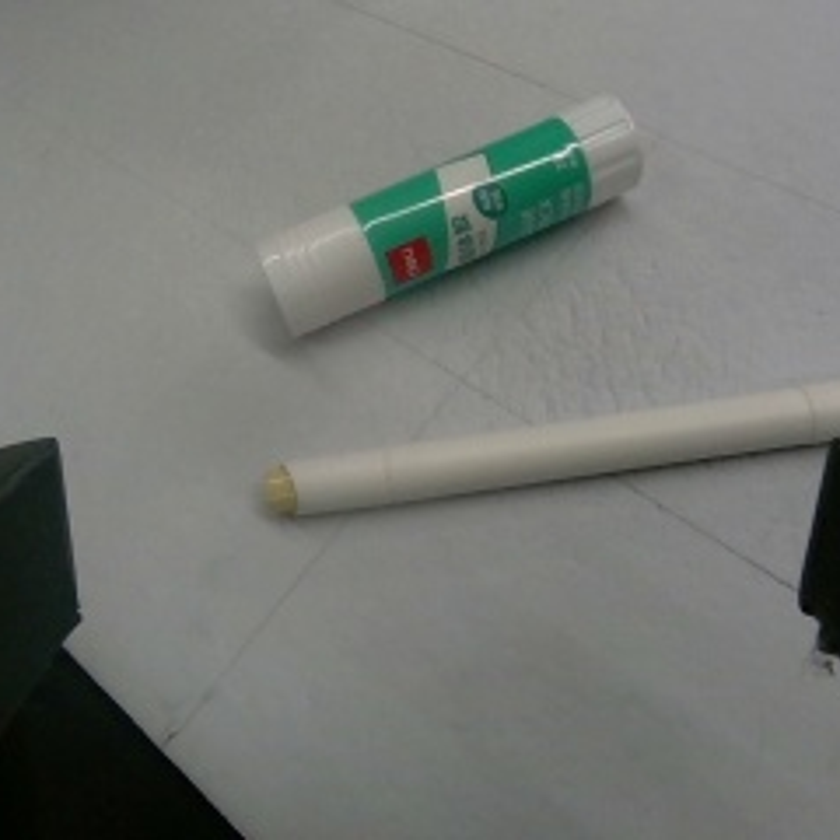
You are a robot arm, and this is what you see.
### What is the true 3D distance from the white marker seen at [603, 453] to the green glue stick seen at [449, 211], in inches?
2.7 inches

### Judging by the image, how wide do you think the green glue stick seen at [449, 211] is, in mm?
25 millimeters

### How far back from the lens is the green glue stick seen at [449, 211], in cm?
18.3 centimeters

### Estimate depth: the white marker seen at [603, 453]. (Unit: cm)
16.8 centimeters

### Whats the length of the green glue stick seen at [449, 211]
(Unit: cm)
9.5 centimeters

